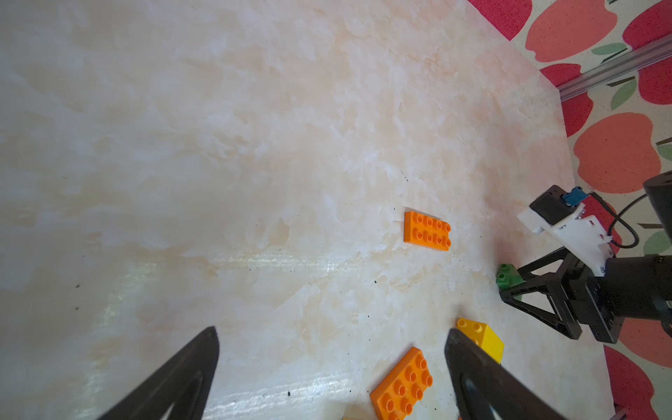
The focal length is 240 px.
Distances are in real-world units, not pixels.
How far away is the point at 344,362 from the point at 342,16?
1.069 ft

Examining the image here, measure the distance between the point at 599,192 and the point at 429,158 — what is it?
0.623 m

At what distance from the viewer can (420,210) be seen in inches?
10.83

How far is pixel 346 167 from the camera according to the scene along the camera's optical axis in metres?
0.230

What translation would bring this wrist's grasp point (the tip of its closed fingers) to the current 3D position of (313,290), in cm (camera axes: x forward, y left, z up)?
(9.6, 1.5, -1.4)

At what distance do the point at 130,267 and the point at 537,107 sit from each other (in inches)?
29.33

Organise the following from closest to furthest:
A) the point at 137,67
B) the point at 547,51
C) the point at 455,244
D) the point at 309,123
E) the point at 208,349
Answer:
the point at 208,349
the point at 137,67
the point at 309,123
the point at 455,244
the point at 547,51

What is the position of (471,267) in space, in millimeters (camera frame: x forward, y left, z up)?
(307, -184, -76)

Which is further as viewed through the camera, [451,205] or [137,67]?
[451,205]

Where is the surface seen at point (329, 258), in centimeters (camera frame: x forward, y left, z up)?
(20.4, 0.2, -4.3)

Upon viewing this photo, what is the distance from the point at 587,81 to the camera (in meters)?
0.621

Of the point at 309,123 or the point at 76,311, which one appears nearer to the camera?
the point at 76,311

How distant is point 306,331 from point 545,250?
0.481 metres

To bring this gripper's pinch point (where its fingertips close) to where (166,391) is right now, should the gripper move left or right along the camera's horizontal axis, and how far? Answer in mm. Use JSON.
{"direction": "left", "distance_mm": 47}

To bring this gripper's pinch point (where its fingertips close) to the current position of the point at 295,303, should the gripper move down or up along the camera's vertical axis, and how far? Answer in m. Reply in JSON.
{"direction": "down", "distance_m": 0.021}

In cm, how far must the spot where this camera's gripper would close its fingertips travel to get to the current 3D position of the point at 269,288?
9.2

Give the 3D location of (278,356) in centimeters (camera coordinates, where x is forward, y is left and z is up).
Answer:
(17.0, 3.9, -10.2)

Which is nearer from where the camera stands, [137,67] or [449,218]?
[137,67]

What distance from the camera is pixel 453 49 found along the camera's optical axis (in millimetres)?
375

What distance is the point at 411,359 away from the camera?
0.220 meters

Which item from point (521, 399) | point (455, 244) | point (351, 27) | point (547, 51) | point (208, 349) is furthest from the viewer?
point (547, 51)

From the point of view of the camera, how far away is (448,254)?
28.8 centimetres

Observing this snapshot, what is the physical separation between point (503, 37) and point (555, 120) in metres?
0.249

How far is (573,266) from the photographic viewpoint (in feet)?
0.874

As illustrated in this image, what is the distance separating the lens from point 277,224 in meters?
0.185

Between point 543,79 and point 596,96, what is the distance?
0.587 feet

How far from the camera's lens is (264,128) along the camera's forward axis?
7.58 inches
